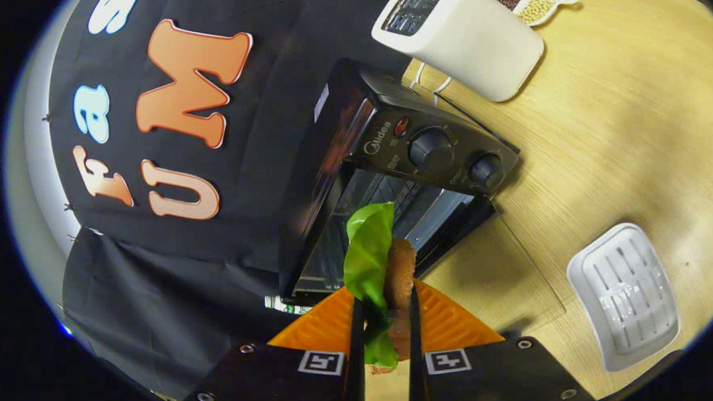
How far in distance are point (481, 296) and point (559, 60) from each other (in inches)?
13.37

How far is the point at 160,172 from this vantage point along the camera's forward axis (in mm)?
666

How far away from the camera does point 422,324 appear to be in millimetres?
94

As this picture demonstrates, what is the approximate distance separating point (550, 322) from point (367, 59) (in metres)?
0.654

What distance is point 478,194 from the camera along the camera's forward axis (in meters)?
0.255

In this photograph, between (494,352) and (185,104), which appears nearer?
(494,352)

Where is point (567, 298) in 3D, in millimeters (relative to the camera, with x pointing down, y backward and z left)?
(119, -176, -199)

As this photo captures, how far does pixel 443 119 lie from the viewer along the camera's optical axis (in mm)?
183

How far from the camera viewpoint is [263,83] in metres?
0.541

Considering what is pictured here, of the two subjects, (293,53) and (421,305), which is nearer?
(421,305)

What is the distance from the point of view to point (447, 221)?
0.309 m

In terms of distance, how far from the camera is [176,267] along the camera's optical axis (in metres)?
0.890

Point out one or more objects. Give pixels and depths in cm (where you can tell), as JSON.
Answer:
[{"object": "wooden table", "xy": [647, 117]}, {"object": "white pop-up toaster", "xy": [463, 34], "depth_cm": 18.6}, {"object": "black toaster oven", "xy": [414, 142], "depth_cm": 19.3}, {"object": "white ridged tray", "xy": [624, 293]}]

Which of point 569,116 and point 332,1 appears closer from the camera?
point 569,116

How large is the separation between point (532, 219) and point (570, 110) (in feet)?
0.464

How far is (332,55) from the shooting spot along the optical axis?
0.514m

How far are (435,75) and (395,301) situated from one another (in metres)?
0.451

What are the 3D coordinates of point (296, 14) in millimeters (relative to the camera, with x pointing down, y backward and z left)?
(-454, -420, 146)
